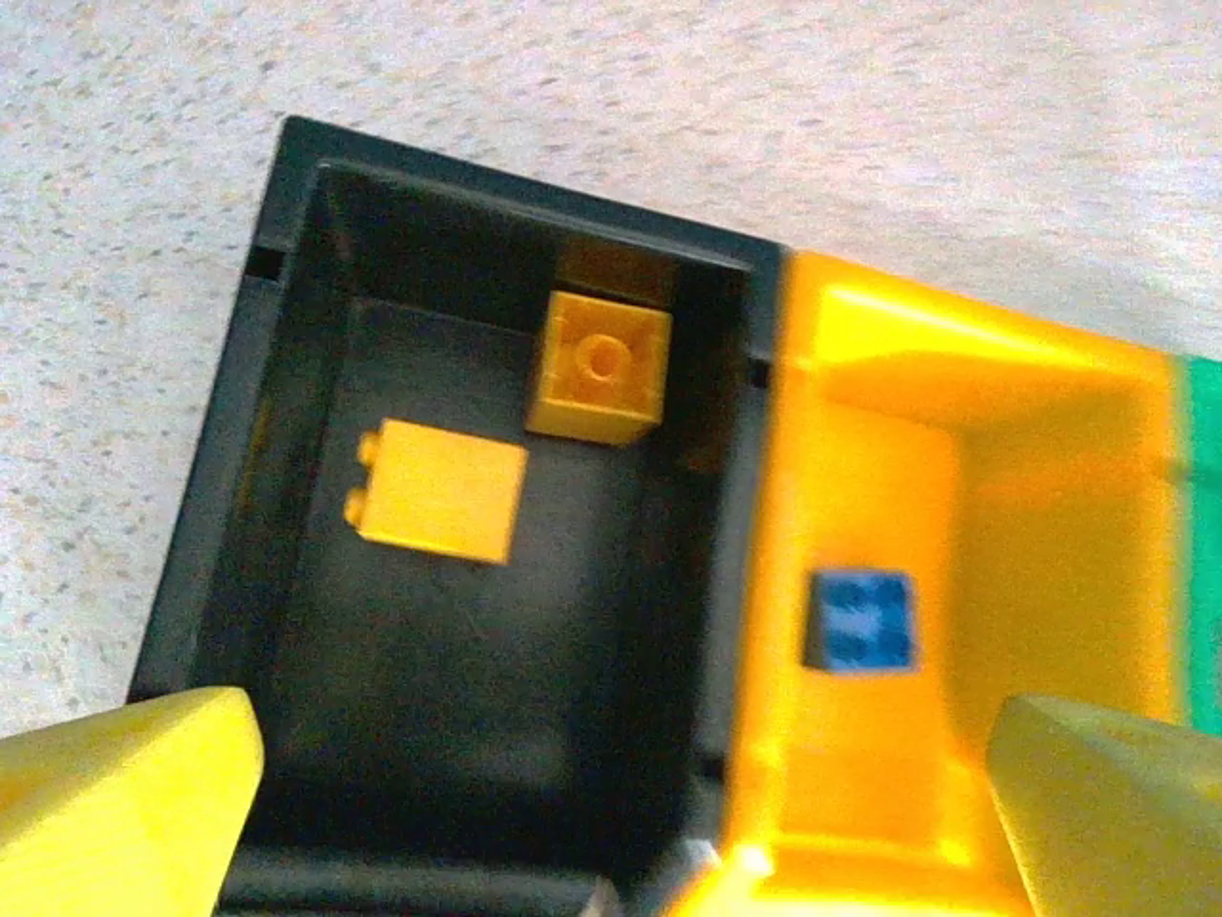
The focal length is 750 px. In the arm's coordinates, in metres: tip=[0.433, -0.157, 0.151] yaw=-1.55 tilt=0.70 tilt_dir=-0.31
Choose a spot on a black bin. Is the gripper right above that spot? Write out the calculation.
Black bin: at (401, 669)
Spot straight below the gripper: (503, 648)
Offset right in the image ≈ -0.029 m
Offset up in the image ≈ -0.006 m
Image right, in the arm's axes = (cos(yaw), sin(yaw)) = (cos(-1.55), sin(-1.55)) = (0.021, -1.000)
Image up, in the arm's axes = (-sin(yaw), cos(yaw)) = (1.000, 0.021)
Move = offset right × image right + offset up × image up = -0.029 × (0.021, -1.000) + (-0.006) × (1.000, 0.021) = (-0.007, 0.029) m
Goal = tip + move = (0.433, -0.157) + (-0.007, 0.029) = (0.426, -0.128) m
Distance to move = √((-0.007)² + 0.029²) = 0.030 m
Lined up (within 0.02 m)? 0.030 ≥ 0.02, so no
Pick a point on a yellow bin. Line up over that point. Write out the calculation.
Yellow bin: at (1041, 478)
Spot straight below the gripper: (503, 648)
Offset right in the image ≈ 0.166 m
Offset up in the image ≈ 0.054 m
Image right, in the arm's axes = (cos(yaw), sin(yaw)) = (cos(-1.55), sin(-1.55)) = (0.021, -1.000)
Image up, in the arm's axes = (-sin(yaw), cos(yaw)) = (1.000, 0.021)
Move = offset right × image right + offset up × image up = 0.166 × (0.021, -1.000) + 0.054 × (1.000, 0.021) = (0.057, -0.165) m
Goal = tip + move = (0.433, -0.157) + (0.057, -0.165) = (0.490, -0.322) m
Distance to move = √(0.057² + (-0.165)²) = 0.175 m
Lined up before moving (within 0.02 m)? 0.175 ≥ 0.02, so no
